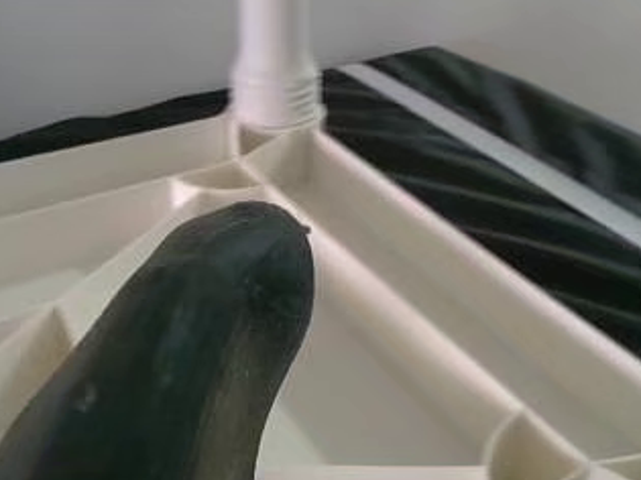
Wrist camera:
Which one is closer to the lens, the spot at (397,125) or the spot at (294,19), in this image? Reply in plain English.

The spot at (294,19) is nearer.

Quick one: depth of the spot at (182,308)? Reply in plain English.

Roughly 7.4 cm.

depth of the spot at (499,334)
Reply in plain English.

Estimated at 31.4 cm.

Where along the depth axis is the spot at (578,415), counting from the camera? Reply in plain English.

Estimated at 27.5 cm.

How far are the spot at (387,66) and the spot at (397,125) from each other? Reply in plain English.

Roughly 9.6 cm.

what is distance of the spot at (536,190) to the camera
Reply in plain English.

Depth: 45.2 cm.

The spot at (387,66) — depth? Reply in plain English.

Maybe 61.3 cm.

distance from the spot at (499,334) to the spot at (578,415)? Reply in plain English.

Estimated: 4.9 cm.

